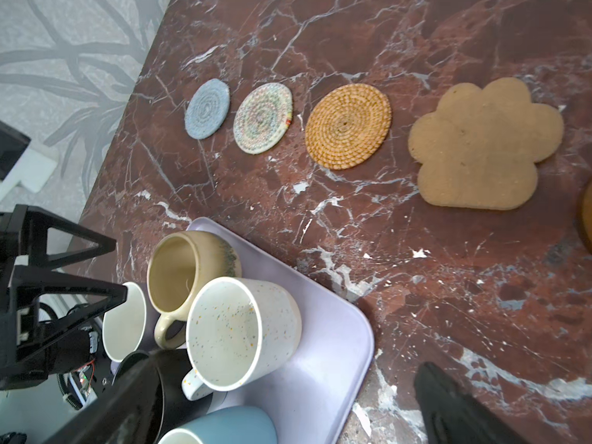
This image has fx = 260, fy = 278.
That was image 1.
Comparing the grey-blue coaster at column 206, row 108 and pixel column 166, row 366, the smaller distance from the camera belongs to pixel column 166, row 366.
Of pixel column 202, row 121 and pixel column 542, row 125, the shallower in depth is pixel column 542, row 125.
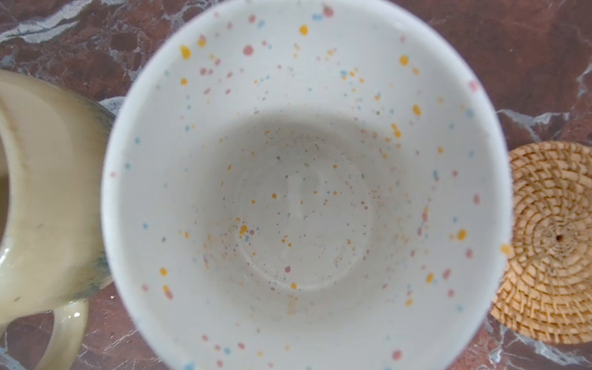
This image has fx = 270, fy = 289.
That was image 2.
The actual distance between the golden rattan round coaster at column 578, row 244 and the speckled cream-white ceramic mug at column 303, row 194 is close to 16.0 centimeters.
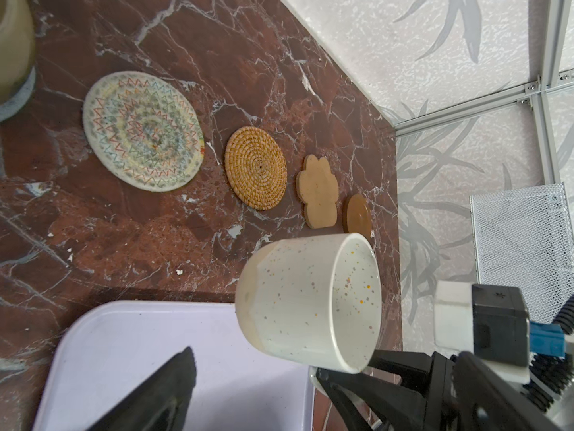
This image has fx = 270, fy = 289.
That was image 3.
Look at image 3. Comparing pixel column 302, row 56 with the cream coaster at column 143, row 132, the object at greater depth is pixel column 302, row 56.
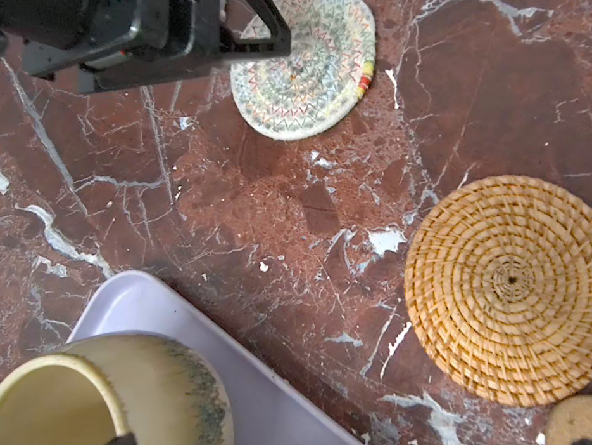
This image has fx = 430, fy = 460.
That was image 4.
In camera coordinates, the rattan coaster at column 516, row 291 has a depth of 20.7 centimeters.
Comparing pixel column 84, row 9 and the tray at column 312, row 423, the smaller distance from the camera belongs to pixel column 84, row 9.
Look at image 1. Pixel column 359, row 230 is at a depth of 29.7 centimeters.
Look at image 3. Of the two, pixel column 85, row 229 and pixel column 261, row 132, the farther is pixel column 261, row 132.
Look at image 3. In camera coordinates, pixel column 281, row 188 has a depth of 40.5 centimeters.
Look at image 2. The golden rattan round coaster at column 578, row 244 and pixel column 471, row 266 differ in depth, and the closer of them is pixel column 471, row 266.
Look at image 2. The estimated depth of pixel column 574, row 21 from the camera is 17.0 centimeters.
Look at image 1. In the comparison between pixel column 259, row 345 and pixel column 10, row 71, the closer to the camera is pixel column 259, row 345.
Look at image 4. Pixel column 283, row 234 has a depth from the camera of 27.1 centimeters.
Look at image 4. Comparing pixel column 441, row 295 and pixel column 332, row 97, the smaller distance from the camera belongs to pixel column 441, row 295.
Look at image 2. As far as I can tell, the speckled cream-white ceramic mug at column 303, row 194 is 13.5 centimeters from the camera.
